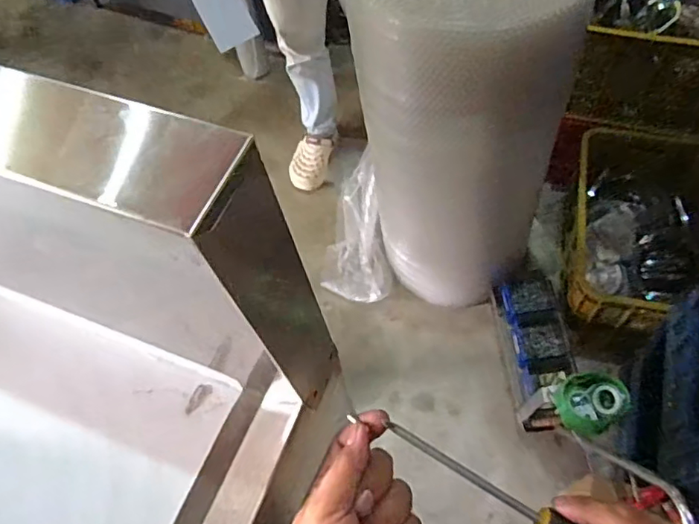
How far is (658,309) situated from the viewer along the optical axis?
3.926 ft

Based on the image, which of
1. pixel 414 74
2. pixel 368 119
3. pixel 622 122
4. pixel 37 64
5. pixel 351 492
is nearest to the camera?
pixel 351 492

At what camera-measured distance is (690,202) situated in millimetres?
1450

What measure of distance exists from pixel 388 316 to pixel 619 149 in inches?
32.12

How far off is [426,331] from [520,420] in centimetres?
35.1

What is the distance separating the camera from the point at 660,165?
1456 millimetres

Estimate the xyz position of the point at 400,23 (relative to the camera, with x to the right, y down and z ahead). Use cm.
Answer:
(7.6, -35.1, 77.8)

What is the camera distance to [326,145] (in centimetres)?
187.4

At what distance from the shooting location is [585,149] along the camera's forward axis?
1462mm

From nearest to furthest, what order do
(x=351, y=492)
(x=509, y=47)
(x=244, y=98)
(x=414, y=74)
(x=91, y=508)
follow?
(x=351, y=492) < (x=91, y=508) < (x=509, y=47) < (x=414, y=74) < (x=244, y=98)

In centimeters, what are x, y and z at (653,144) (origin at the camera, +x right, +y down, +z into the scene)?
(84.5, -32.6, 145.7)

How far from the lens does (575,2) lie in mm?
752

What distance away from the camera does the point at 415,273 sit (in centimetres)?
152.3

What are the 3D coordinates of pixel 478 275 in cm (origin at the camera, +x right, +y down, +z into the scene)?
(35.6, 3.1, 150.5)

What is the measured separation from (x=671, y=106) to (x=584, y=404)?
2.736ft

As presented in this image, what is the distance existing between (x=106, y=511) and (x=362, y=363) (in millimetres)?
1259

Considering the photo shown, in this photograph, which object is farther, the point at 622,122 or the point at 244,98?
the point at 244,98

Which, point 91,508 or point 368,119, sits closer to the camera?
point 91,508

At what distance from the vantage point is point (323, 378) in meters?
0.44

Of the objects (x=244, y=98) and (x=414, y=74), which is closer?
(x=414, y=74)

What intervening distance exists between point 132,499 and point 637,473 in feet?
2.64

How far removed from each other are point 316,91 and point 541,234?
0.86 m

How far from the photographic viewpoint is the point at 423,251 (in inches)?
56.61
